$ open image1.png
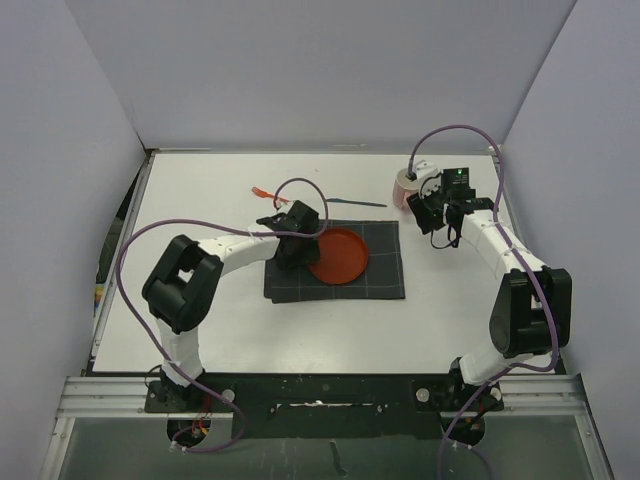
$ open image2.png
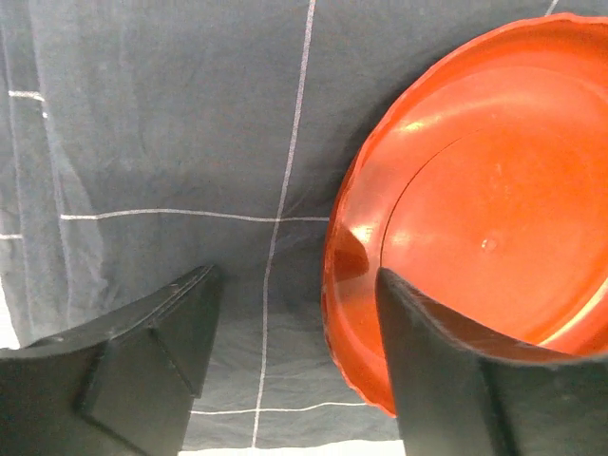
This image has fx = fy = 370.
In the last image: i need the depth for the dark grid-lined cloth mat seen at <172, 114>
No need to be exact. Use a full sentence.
The dark grid-lined cloth mat seen at <172, 114> has a depth from the camera of 12 centimeters.

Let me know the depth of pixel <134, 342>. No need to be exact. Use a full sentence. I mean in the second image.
The camera sees pixel <134, 342> at a depth of 8 centimeters.

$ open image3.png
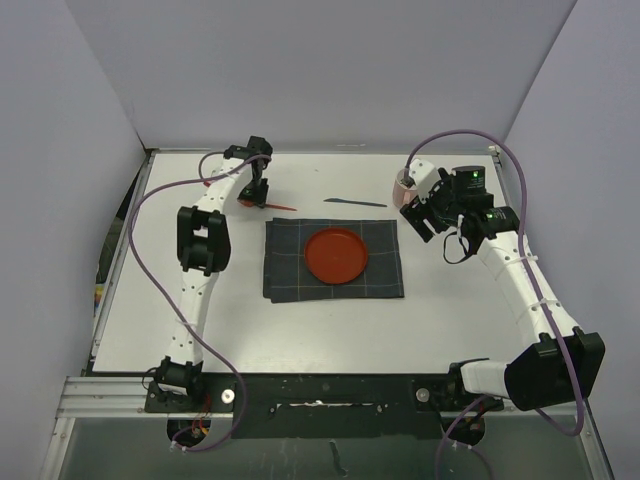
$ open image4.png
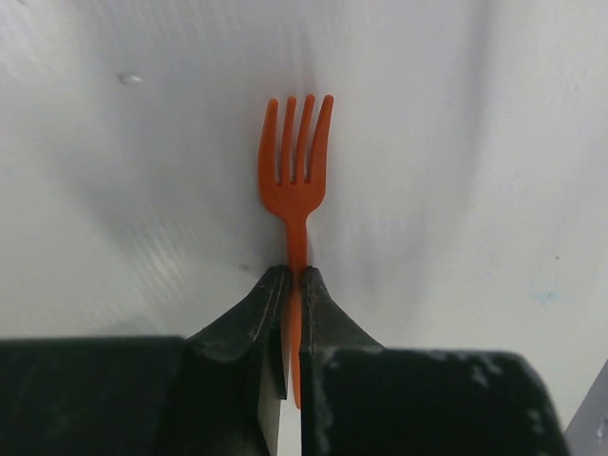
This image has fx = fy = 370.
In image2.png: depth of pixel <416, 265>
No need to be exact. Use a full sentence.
The camera depth at pixel <416, 265> is 16 centimeters.

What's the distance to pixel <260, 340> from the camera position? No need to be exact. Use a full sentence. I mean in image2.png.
The distance from the camera to pixel <260, 340> is 16 centimeters.

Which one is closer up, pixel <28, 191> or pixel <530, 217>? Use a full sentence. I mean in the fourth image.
Of the two, pixel <28, 191> and pixel <530, 217>, the one nearest the camera is pixel <28, 191>.

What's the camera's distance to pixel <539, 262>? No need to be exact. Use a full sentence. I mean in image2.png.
Seen from the camera, pixel <539, 262> lies at a depth of 18 centimeters.

